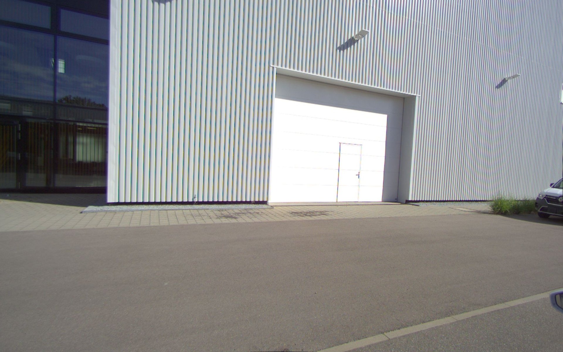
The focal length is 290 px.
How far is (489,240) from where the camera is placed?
6.66 m

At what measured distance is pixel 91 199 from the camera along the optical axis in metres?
8.35

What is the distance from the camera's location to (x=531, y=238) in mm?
6994

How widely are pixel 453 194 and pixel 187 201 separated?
11877 millimetres

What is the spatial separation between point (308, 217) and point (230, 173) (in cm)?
289

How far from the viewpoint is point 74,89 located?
10.3 metres

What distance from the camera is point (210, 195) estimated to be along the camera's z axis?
8868 millimetres

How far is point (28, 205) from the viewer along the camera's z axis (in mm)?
7334

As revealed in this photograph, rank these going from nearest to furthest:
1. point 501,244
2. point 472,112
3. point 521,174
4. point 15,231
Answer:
point 15,231, point 501,244, point 472,112, point 521,174

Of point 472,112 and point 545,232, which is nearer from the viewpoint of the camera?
point 545,232

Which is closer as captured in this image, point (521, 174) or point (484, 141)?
point (484, 141)

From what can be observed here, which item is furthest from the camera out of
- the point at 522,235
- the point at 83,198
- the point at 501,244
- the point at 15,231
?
the point at 83,198

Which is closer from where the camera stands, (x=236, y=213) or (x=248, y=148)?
(x=236, y=213)

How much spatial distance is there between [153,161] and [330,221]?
5.15 metres

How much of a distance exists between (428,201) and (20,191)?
1508cm

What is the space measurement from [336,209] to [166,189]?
5.15 m

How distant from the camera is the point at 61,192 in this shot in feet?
32.1

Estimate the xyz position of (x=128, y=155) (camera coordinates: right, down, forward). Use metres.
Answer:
(-4.22, -0.60, 7.84)

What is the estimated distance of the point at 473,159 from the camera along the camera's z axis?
1396cm

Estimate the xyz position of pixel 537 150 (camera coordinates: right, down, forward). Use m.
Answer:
(14.31, -1.47, 16.25)

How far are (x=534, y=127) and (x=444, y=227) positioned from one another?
43.5 ft

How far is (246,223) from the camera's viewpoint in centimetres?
658

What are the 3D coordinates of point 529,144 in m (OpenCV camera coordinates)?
(13.51, -1.76, 15.87)
